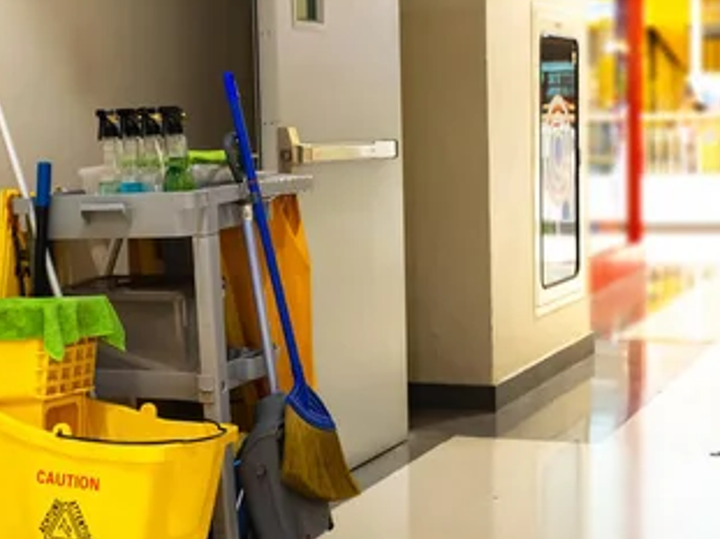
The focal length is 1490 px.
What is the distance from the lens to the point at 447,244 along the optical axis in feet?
18.4

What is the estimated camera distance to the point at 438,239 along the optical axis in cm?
563

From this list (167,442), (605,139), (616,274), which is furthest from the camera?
(605,139)

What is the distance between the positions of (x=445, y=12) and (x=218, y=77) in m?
1.15

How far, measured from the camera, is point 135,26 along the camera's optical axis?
4155mm

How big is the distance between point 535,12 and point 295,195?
2677 mm

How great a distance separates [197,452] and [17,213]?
735 millimetres

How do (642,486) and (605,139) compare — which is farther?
(605,139)

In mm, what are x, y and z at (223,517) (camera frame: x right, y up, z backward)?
(-290, -527, -3149)

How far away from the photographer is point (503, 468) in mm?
4621

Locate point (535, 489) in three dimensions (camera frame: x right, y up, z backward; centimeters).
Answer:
(51, -63, -433)

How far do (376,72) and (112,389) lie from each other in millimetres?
1768

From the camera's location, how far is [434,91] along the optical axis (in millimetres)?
5568

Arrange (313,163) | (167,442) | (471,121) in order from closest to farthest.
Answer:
1. (167,442)
2. (313,163)
3. (471,121)

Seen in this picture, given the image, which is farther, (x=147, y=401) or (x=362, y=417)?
(x=362, y=417)

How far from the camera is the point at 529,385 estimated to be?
19.5ft

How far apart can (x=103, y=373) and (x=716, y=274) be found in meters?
7.34

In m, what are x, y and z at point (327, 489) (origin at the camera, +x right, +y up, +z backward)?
(-0.07, -0.47, -3.21)

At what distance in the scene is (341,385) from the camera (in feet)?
14.8

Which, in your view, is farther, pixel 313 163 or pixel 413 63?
pixel 413 63

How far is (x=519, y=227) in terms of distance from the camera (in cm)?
590

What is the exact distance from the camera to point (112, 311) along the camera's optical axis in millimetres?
3010

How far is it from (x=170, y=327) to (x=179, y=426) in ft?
0.80
